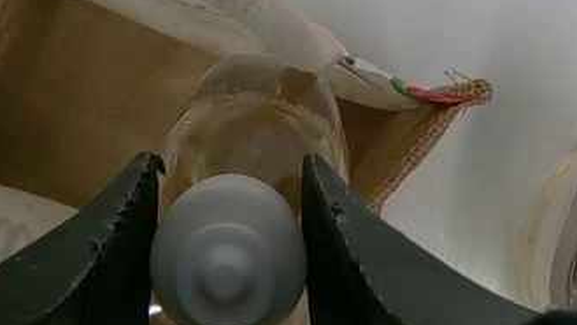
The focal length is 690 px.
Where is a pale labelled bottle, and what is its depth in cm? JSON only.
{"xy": [230, 318], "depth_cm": 11.8}
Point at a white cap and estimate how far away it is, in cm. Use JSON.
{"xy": [230, 253], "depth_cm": 11.7}
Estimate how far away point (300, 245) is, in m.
0.124
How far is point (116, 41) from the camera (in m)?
0.372
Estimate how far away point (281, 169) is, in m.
0.152
